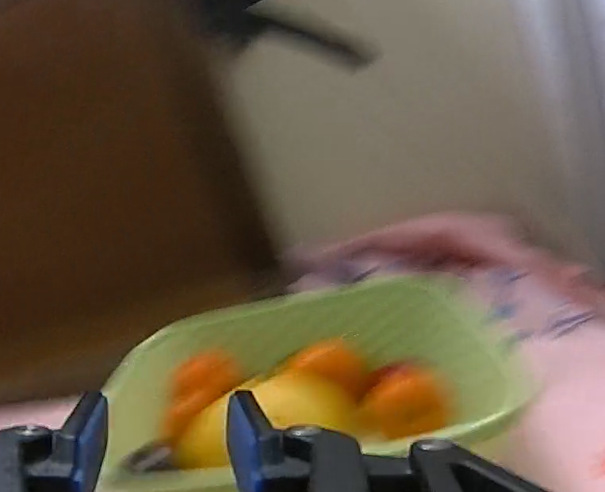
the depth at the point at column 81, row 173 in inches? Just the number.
16.8
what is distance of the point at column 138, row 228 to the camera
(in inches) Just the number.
17.1
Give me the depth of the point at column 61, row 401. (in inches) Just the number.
15.0
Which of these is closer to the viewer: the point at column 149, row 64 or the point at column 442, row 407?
point at column 442, row 407
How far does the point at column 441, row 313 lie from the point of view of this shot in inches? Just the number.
10.9
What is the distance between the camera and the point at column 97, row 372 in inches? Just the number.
15.7
